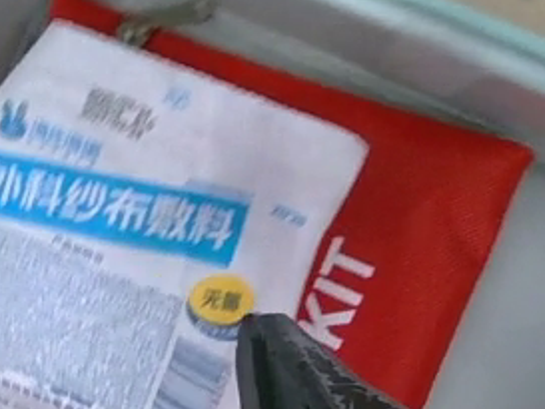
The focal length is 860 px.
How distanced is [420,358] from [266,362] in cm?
9.8

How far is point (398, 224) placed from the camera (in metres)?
0.222

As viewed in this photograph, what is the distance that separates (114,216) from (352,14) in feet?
0.256

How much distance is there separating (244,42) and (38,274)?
8.7 cm

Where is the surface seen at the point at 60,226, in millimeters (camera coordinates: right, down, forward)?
(-54, 6, 212)

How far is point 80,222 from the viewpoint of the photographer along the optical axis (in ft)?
0.695

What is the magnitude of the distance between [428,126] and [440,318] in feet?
0.160

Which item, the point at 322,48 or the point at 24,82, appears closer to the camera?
the point at 24,82

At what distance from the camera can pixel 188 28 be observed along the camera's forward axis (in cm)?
24.2

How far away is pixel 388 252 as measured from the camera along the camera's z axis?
0.730 ft

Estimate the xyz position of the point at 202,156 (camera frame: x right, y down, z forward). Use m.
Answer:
(-0.018, -0.012, 0.209)

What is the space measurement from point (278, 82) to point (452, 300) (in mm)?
71

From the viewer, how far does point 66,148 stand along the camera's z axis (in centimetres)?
21.0

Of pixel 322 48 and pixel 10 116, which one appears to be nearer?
pixel 10 116

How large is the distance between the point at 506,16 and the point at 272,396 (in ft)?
0.504

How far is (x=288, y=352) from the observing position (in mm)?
128

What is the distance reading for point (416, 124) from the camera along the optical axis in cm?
22.5

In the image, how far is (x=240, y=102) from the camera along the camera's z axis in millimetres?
206

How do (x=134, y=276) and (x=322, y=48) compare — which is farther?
(x=322, y=48)

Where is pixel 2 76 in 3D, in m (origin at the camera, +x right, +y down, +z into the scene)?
(-0.080, -0.038, 0.246)

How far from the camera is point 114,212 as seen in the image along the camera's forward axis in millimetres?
211
